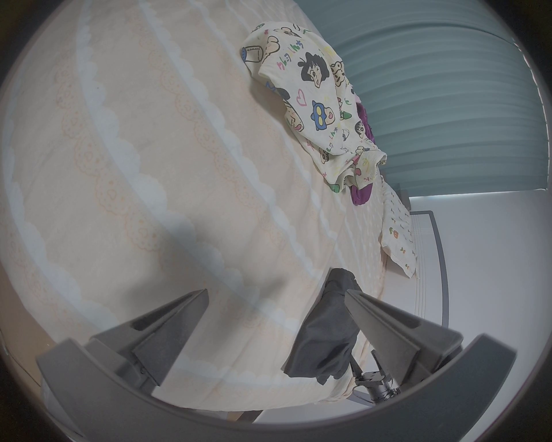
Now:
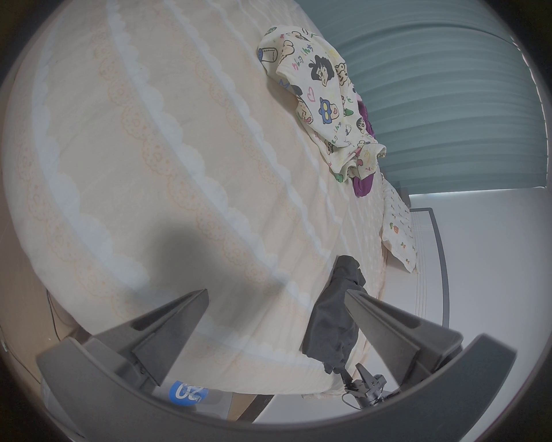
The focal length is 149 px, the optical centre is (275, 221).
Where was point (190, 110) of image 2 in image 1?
[149, 131]
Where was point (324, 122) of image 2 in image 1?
[318, 128]
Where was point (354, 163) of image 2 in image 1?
[351, 172]
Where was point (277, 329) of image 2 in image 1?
[260, 357]
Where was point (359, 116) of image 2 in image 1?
[357, 120]
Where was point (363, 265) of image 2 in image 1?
[360, 274]
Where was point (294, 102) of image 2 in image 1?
[282, 106]
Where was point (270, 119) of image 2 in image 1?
[251, 130]
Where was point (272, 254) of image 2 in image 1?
[253, 286]
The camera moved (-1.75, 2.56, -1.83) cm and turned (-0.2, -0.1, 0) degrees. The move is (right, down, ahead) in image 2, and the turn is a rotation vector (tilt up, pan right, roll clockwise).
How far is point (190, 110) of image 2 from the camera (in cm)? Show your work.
Same point in image 1: (149, 131)
Lens distortion: too large to triangulate
Estimated depth ≈ 8.9 cm
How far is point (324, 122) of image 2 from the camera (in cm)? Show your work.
Same point in image 1: (318, 128)
Lens distortion: too large to triangulate
Estimated depth ≈ 20.4 cm
